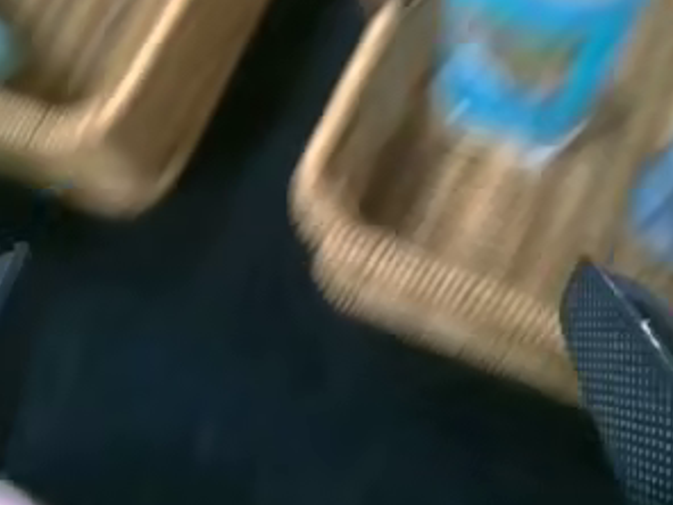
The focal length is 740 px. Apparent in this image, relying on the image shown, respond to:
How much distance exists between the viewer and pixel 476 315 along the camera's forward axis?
0.234 m

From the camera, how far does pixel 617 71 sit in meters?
0.326

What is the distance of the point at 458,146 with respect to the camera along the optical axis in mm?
320

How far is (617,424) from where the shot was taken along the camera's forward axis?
0.376 ft

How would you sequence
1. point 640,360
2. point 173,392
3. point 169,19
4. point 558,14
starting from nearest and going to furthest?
point 640,360 → point 558,14 → point 169,19 → point 173,392

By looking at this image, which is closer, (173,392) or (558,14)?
(558,14)

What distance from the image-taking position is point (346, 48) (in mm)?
347

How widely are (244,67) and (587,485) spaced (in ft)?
0.754

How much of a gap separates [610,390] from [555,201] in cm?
19.9

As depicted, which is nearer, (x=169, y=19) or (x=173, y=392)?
(x=169, y=19)

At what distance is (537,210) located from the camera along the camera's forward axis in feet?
1.008

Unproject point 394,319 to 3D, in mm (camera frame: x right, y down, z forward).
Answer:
(22, 27, 295)

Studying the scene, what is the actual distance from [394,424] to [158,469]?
0.319 feet

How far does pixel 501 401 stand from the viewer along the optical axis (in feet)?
0.946

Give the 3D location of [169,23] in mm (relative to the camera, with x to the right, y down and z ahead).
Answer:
(-62, -84, 274)

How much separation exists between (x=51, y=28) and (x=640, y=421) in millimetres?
338

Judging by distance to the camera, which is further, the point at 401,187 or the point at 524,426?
the point at 401,187

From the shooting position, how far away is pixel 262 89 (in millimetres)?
344

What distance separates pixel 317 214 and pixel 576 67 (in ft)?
0.306

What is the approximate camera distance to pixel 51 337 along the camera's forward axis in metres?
0.313

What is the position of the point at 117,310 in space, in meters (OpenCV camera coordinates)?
(-0.096, 0.025, 0.314)

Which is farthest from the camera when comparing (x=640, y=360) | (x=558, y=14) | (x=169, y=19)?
(x=169, y=19)

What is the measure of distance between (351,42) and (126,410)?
0.193 m
